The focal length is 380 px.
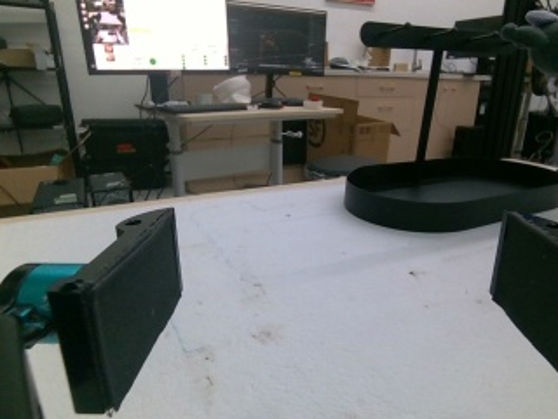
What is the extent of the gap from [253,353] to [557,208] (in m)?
0.47

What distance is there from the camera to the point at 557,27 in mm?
374

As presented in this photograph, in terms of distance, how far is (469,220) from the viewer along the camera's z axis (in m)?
0.40

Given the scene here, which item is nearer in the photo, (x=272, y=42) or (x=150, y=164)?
(x=272, y=42)

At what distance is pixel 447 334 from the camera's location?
0.23 meters

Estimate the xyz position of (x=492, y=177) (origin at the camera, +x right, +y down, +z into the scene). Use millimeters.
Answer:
(352, -53, 604)

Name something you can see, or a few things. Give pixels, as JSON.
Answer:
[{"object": "tray", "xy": [450, 198]}]

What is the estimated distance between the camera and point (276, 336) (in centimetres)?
23.1

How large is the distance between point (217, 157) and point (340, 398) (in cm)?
189.9

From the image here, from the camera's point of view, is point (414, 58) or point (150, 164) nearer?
point (150, 164)

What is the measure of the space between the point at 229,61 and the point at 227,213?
122.9cm

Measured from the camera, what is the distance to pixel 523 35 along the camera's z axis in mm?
386

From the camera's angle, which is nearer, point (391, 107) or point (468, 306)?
point (468, 306)

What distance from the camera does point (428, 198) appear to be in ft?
1.71

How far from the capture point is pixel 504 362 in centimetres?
20.6

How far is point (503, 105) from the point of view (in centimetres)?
103.0

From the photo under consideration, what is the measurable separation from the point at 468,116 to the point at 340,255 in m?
2.96

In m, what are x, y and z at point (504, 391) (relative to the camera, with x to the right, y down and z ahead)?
(0.114, 0.092, 0.184)
